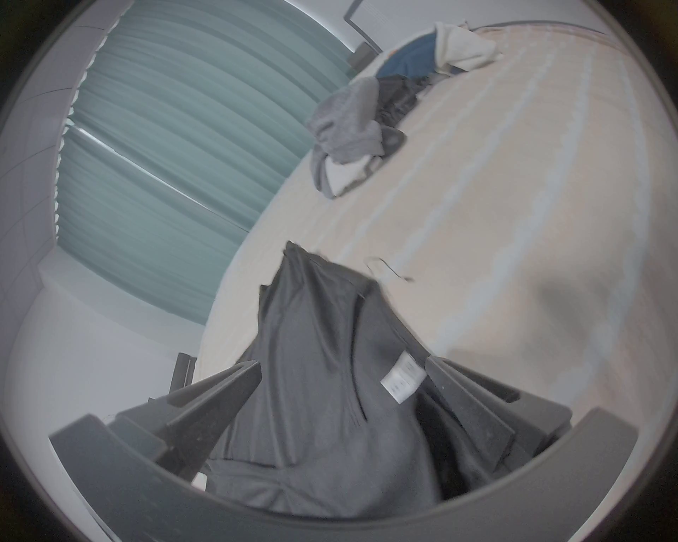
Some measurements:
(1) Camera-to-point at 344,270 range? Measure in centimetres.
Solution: 20.6cm
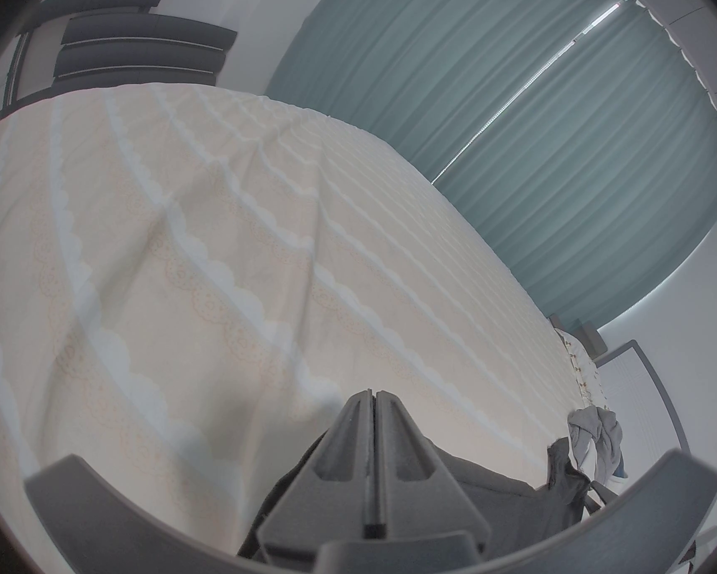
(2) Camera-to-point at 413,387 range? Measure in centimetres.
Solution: 17.1cm
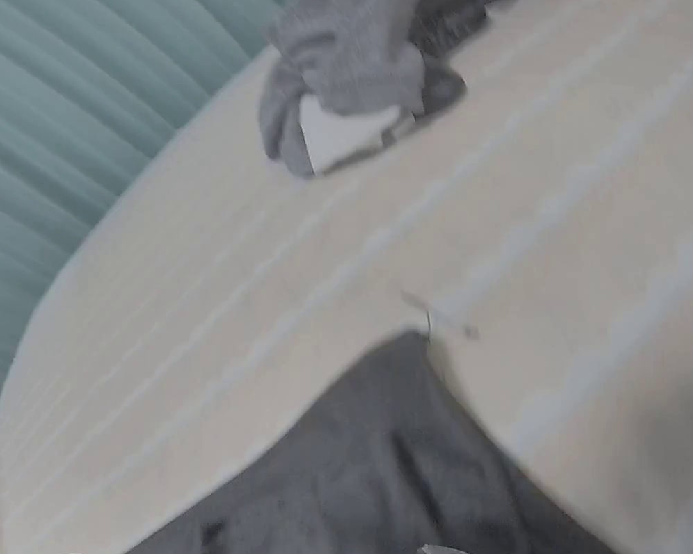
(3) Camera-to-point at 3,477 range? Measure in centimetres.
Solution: 41.8cm
